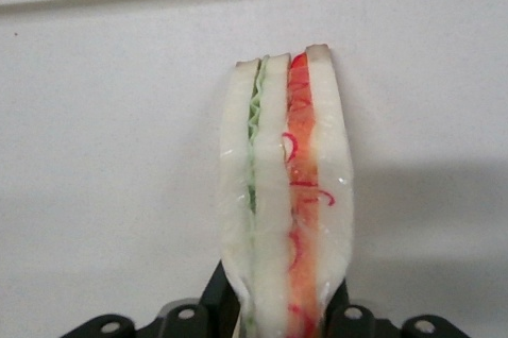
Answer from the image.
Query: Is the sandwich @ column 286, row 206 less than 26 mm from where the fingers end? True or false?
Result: false
